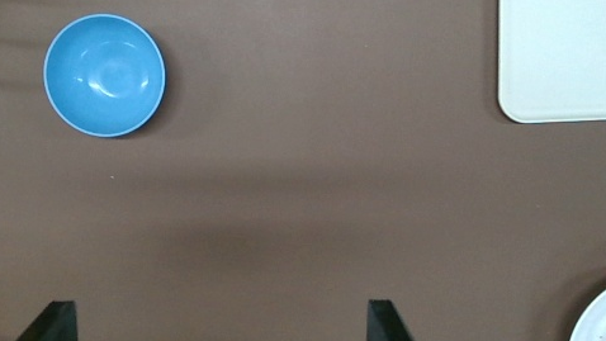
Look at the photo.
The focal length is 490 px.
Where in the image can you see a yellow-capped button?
not in this picture
